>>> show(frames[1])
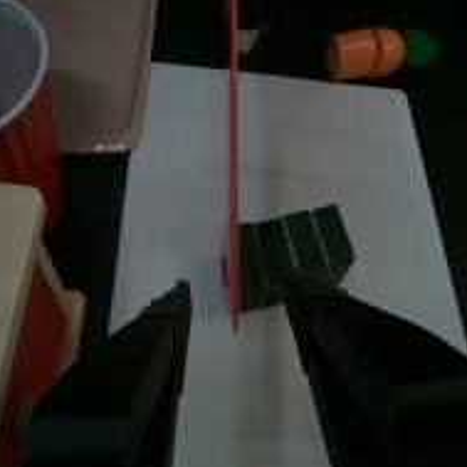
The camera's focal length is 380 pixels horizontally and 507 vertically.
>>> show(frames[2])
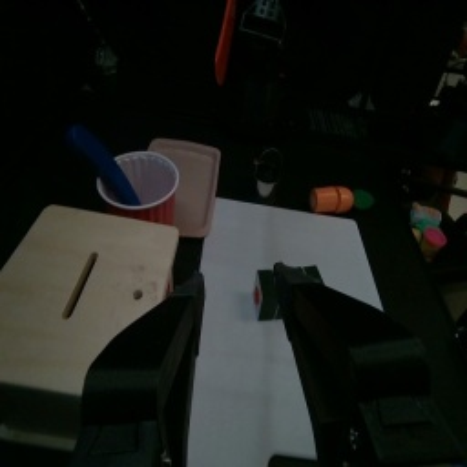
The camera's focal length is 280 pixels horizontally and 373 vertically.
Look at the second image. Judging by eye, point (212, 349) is 0.35 metres from the camera.
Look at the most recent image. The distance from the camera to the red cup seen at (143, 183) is 0.41 metres.
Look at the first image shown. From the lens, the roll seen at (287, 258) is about 0.27 metres away.
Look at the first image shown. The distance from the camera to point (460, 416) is 0.07 metres.
